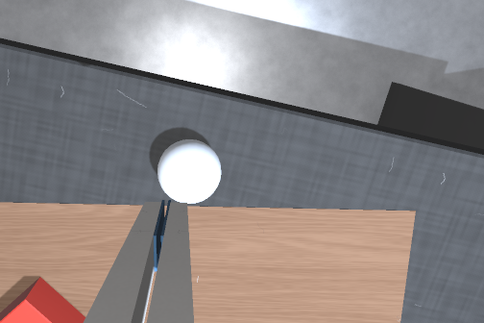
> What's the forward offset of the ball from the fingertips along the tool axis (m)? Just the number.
0.11
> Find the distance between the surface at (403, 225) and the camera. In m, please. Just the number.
0.28
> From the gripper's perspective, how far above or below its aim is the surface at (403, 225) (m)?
down 0.08
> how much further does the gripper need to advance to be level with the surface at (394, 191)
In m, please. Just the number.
0.15
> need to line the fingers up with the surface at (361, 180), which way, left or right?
right
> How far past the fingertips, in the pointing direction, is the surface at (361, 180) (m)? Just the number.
0.15
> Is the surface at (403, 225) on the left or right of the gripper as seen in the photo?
right
